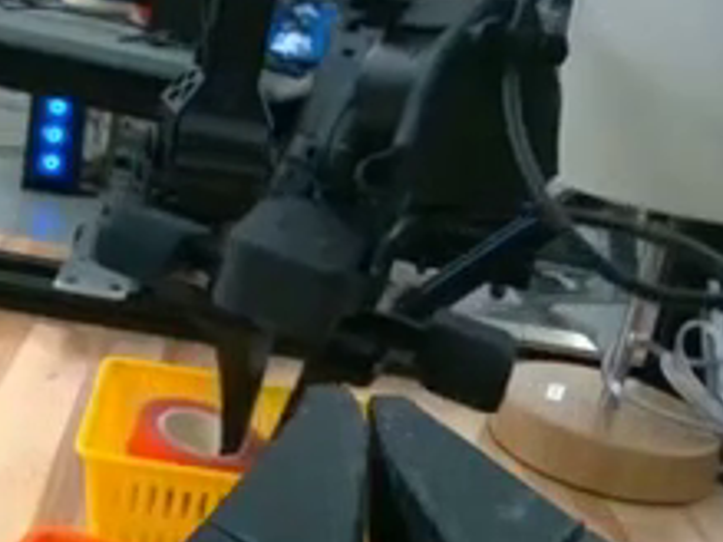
camera to the spot at 318,487 longer than camera to the spot at 513,454? Return JSON.
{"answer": false}
What's the depth of the spot at 212,464 in this frame, in cm? Return JSON.
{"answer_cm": 47.0}
Camera-wise, the spot at 11,441 or the spot at 665,229, which is closer? Return JSON.
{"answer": "spot at 11,441"}
Say the depth of the spot at 351,381. In cm, please. Return JSON.
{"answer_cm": 46.8}
The spot at 308,537 is how far from the camera, in cm? Return JSON.
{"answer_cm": 7.4}
